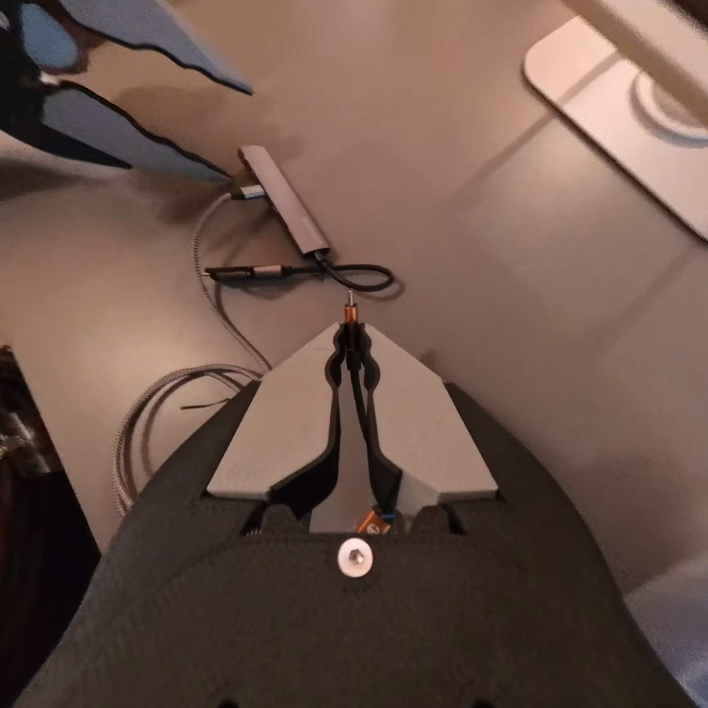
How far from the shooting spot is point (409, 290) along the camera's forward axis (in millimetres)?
215

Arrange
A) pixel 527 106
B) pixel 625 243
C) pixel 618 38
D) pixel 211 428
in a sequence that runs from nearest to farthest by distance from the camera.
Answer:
pixel 211 428 → pixel 618 38 → pixel 625 243 → pixel 527 106

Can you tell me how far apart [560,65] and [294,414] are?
355 mm

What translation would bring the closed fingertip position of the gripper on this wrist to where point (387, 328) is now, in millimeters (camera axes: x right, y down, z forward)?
(24, -4, 58)

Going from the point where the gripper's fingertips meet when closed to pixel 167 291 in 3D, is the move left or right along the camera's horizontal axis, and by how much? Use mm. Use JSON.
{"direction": "left", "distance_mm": 136}

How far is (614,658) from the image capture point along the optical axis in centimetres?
4.0

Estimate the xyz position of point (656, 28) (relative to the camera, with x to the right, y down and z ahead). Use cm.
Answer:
(14.3, -15.4, 14.0)

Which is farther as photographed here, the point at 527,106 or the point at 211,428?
the point at 527,106

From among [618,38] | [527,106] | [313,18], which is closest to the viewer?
[618,38]

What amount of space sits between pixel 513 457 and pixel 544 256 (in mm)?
203

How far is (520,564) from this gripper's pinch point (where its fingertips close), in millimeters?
118

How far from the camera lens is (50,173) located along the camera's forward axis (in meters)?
0.238

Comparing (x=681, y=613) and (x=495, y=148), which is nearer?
(x=681, y=613)

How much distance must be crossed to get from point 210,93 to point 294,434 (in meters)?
0.315

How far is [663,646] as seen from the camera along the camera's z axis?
0.557 feet

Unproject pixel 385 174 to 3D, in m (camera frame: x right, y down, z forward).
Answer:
(0.025, -0.141, 0.234)

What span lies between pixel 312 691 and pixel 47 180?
36.0 centimetres

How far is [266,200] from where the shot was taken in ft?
0.758

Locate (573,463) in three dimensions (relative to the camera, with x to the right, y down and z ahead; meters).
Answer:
(0.141, 0.070, 0.190)

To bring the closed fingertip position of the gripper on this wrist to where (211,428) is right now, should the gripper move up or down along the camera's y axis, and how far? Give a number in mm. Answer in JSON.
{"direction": "down", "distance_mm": 34}

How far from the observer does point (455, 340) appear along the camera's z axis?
0.207 m

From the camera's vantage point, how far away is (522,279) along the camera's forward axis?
0.705ft

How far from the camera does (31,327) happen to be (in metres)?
0.214

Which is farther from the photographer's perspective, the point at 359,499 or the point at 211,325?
the point at 211,325

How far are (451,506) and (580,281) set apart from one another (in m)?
0.224

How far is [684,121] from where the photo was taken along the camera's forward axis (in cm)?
22.6

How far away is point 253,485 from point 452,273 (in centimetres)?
19.9
